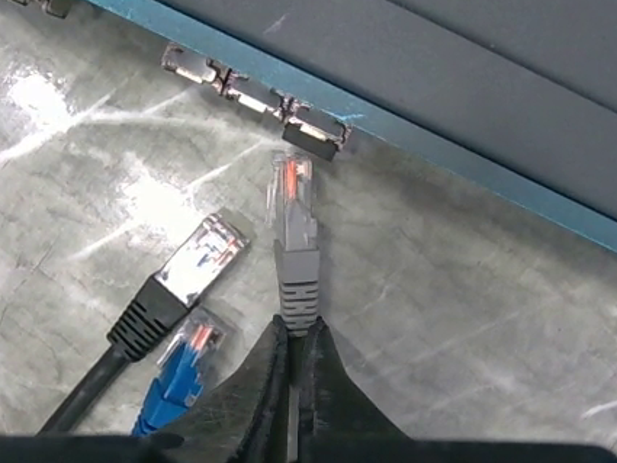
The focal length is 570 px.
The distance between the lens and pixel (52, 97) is fourteen centimetres.
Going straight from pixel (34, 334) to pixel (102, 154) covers five centimetres.
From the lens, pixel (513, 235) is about fourteen centimetres away.
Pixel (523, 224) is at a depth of fourteen centimetres.
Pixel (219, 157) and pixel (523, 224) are eight centimetres apart.
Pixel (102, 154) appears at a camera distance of fifteen centimetres.
